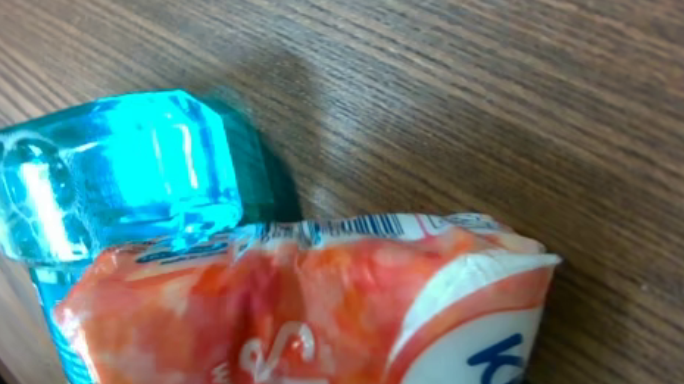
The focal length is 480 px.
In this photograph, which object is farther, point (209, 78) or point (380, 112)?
point (209, 78)

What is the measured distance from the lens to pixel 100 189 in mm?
96

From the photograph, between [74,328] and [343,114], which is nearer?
[74,328]

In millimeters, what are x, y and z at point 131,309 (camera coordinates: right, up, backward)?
(-29, -16, -63)

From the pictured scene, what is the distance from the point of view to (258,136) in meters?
0.11

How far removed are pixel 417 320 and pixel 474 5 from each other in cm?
5.0

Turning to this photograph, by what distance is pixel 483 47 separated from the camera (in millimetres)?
79

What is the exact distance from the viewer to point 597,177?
0.08 m

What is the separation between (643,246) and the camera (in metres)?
0.07

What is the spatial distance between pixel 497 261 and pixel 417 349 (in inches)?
0.62

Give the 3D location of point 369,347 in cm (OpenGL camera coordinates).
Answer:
(0.4, -2.1, -6.5)

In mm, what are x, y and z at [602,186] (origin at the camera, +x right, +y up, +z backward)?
(40, 1, -76)

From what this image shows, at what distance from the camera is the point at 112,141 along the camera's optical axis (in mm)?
94

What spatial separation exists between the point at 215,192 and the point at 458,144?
1.93 inches

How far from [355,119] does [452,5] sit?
2.8cm

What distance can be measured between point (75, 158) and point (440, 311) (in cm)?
7.8

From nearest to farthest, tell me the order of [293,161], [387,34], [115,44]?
[387,34]
[293,161]
[115,44]

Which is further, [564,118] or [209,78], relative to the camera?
[209,78]

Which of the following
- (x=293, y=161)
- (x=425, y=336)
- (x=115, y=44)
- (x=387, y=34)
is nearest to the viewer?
(x=425, y=336)

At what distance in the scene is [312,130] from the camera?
10.2 centimetres

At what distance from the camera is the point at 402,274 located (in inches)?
2.55

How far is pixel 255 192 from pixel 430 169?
39 mm

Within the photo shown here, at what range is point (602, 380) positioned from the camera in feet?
0.28
